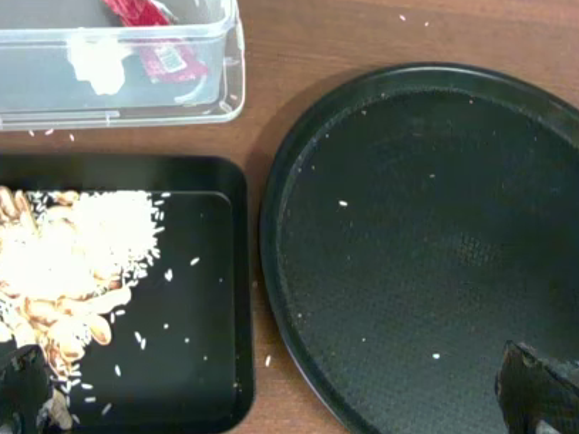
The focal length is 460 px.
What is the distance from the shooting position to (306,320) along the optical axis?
13.18 inches

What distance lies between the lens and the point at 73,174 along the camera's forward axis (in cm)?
34.3

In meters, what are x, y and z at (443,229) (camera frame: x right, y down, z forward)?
(0.127, 0.010, 0.384)

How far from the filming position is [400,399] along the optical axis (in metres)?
0.324

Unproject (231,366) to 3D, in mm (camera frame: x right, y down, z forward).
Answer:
(-40, 101, 316)

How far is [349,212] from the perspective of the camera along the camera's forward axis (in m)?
0.379

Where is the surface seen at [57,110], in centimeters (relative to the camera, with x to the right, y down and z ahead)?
(-19.1, -8.8, 37.3)

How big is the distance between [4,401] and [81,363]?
0.246 meters

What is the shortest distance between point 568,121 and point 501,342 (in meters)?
0.232

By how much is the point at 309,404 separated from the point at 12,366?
26.1 cm

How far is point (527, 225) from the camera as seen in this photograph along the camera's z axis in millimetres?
399

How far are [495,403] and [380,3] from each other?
40.1 cm

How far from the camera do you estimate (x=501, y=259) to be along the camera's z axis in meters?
0.381

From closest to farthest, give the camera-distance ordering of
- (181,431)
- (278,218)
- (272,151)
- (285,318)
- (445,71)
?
(181,431)
(285,318)
(278,218)
(272,151)
(445,71)

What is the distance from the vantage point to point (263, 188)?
358 millimetres

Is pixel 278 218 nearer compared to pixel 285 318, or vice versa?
pixel 285 318

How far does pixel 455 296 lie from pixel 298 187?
150mm

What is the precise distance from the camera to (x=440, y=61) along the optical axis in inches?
17.00

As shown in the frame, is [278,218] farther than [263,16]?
No

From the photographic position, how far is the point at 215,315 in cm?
32.8

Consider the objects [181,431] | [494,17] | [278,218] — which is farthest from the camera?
[494,17]

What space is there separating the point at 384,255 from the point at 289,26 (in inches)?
9.98

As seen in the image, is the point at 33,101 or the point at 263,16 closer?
the point at 33,101
